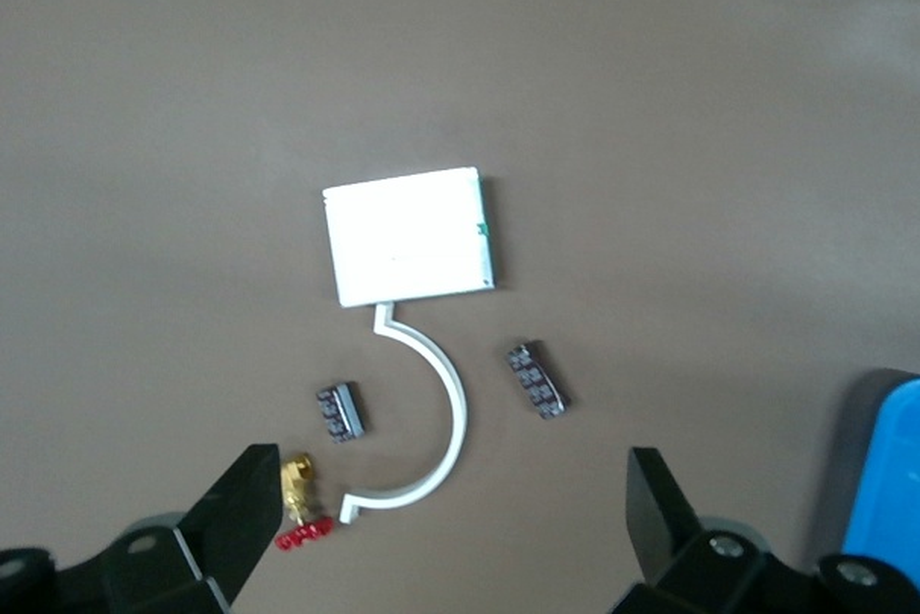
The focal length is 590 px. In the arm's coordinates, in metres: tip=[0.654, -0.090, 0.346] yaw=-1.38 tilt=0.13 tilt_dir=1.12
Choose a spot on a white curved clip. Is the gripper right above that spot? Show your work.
White curved clip: pixel (386, 325)
Going straight down, the gripper lands at: (521, 322)
Gap right in the picture ≈ -0.115 m
Gap up in the picture ≈ 0.000 m
Picture right, in the arm's axes = (cos(yaw), sin(yaw)) = (cos(-1.38), sin(-1.38)) = (0.190, -0.982)
Picture up, in the arm's axes = (-sin(yaw), cos(yaw)) = (0.982, 0.190)
Move = gap right · picture right + gap up · picture up = -0.115 · (0.190, -0.982) + 0.000 · (0.982, 0.190) = (-0.022, 0.113) m
Target = tip + move = (0.654, -0.090) + (-0.022, 0.113) = (0.632, 0.023) m
Distance to move = √((-0.022)² + 0.113²) = 0.115 m
Lined up (within 0.02 m)? 0.115 ≥ 0.02, so no
